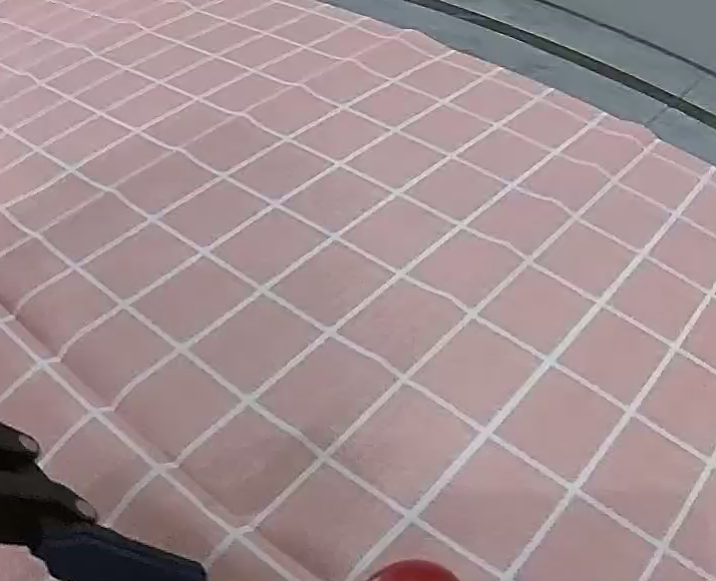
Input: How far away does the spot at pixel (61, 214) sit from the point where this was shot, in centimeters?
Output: 36.7 centimeters
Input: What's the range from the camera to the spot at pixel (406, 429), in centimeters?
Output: 27.5 centimeters
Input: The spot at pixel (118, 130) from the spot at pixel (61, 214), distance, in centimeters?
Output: 8.2 centimeters
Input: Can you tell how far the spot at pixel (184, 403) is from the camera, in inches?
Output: 11.1 inches
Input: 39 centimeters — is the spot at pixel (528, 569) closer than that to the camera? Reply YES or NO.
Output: YES
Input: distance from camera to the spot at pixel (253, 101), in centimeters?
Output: 44.6 centimeters
